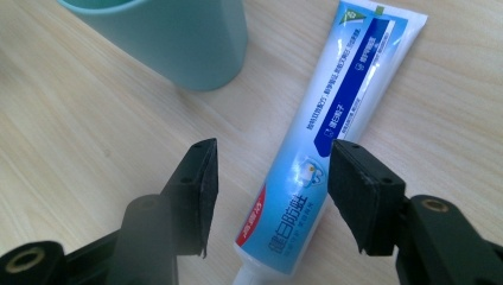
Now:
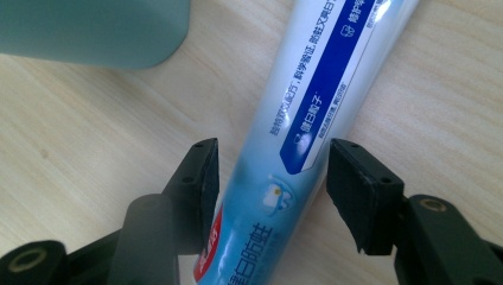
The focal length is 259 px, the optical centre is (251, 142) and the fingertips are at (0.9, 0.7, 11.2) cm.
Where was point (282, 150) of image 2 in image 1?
[315, 139]
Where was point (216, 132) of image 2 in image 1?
[257, 140]
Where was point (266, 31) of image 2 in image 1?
[300, 71]
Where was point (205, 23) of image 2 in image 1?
[255, 63]
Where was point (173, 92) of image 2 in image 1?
[226, 109]
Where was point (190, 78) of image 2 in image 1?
[240, 100]
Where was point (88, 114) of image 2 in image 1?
[153, 123]
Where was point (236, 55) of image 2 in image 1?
[277, 85]
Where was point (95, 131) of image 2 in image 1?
[156, 136]
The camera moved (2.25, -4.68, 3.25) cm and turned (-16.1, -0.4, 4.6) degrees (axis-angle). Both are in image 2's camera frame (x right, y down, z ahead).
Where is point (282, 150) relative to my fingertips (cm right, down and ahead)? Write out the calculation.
Match in image 1: (315, 139)
Lens distortion: small
With the camera's turn undone = (315, 139) rotated by (16.1, 0.4, -4.6) degrees = (317, 58)
Parallax in y = 58 − 150 = -92 px
Pixels from centre = 58 − 142 = -84 px
Depth = (focal length × move down − pixels from centre × move ahead) ÷ parallax = (259 × (-4.68) − (-84) × 3.25) ÷ (-92) = (-1212.12 − (-273)) ÷ (-92) = -939.12 ÷ (-92) = 10.2 cm
Right of the camera = (x − centre x) × depth ÷ focal length = (282 − 251) × 10.2 ÷ 259 = 1.2 cm
Down from the camera = (y − centre y) × depth ÷ focal length = (150 − 142) × 10.2 ÷ 259 = 0.3 cm
From the fingertips = (right, down, depth) − fingertips = (1.2, 0.3, 10.2) − (0.9, 0.7, 11.2) = (0.3, -0.4, -1.0) cm
Would closing now pinch that exact spot? yes
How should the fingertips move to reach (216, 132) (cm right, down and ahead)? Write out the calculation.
Match in image 1: (257, 140)
Lens distortion: small
With the camera's turn undone = (257, 140) rotated by (16.1, 0.4, -4.6) degrees = (256, 65)
Parallax in y = 65 − 132 = -67 px
Pixels from centre = 65 − 142 = -77 px
Depth = (focal length × move down − pixels from centre × move ahead) ÷ parallax = (259 × (-4.68) − (-77) × 3.25) ÷ (-67) = (-1212.12 − (-250.25)) ÷ (-67) = -961.87 ÷ (-67) = 14.4 cm
Right of the camera = (x − centre x) × depth ÷ focal length = (216 − 251) × 14.4 ÷ 259 = -1.9 cm
Down from the camera = (y − centre y) × depth ÷ focal length = (132 − 142) × 14.4 ÷ 259 = -0.6 cm
From the fingertips = (right, down, depth) − fingertips = (-1.9, -0.6, 14.4) − (0.9, 0.7, 11.2) = (-2.8, -1.3, 3.2) cm
Would closing now pinch that exact spot? no
